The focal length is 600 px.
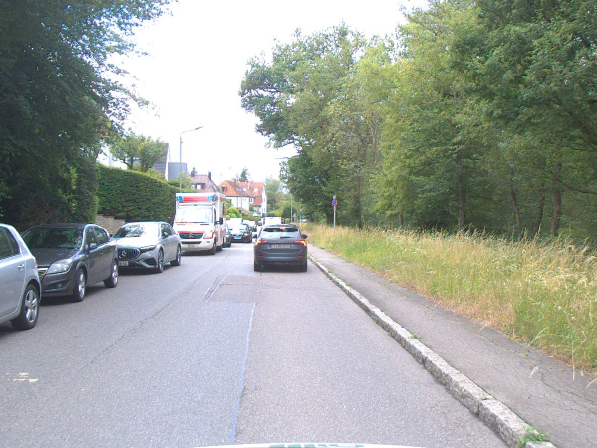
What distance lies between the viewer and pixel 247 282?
15482 mm

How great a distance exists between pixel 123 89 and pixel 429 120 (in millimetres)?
13610

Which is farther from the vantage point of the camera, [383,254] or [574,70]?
[383,254]

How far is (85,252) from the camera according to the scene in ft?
38.7

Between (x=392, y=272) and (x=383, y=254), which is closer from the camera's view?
(x=392, y=272)

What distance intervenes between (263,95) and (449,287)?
49982 mm

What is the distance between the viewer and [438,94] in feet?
84.5

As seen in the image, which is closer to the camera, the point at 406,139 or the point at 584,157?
the point at 584,157

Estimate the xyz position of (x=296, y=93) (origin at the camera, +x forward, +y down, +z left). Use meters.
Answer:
(44.28, -9.12, 0.16)

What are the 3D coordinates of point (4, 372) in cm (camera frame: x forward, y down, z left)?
(607, 143, 299)

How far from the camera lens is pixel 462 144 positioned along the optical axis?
26.0 meters

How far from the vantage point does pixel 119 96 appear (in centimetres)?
1704

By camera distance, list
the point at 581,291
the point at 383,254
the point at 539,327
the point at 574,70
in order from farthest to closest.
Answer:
the point at 383,254 > the point at 574,70 > the point at 581,291 > the point at 539,327

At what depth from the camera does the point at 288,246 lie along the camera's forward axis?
59.8ft

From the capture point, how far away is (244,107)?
58.9m

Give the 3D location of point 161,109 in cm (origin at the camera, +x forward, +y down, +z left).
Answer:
(1698, -308, 389)

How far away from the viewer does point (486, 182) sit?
90.0 feet

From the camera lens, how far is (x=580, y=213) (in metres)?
18.2

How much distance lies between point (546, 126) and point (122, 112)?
11.2 metres

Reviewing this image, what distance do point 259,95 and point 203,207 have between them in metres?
32.7

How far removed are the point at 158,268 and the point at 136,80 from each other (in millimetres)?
5428

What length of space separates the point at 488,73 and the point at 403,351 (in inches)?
285

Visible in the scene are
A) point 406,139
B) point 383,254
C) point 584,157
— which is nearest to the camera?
point 584,157
